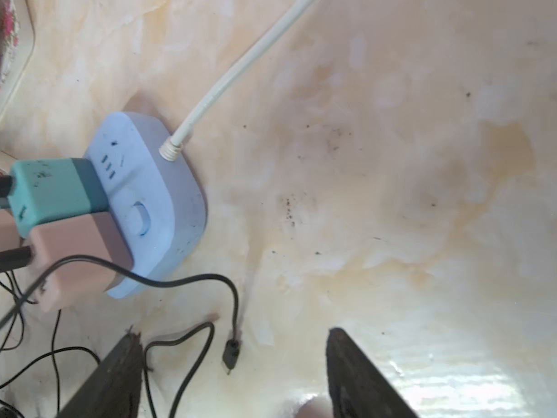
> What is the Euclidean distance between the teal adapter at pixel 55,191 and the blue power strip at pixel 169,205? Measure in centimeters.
7.1 cm
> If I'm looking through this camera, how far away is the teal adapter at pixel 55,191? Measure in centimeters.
16.4 cm
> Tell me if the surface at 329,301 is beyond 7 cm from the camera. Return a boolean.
true
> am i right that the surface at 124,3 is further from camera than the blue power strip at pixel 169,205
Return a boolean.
true
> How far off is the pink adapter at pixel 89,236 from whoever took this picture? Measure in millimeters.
168 mm
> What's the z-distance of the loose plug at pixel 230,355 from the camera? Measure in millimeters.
187 mm
